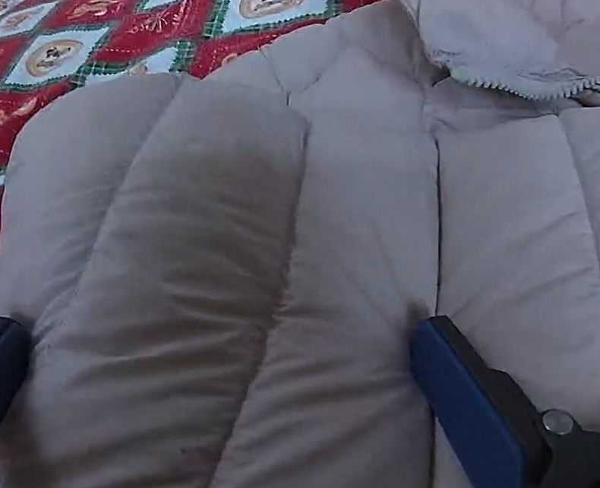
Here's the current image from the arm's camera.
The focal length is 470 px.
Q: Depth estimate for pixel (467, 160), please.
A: about 147 millimetres
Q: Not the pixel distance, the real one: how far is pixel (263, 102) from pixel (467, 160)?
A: about 71 millimetres
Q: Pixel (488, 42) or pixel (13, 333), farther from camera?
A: pixel (488, 42)
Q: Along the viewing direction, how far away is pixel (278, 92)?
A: about 183 millimetres
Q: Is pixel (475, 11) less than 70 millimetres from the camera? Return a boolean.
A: false
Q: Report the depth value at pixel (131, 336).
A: about 94 millimetres
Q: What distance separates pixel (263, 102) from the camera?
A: about 152 millimetres
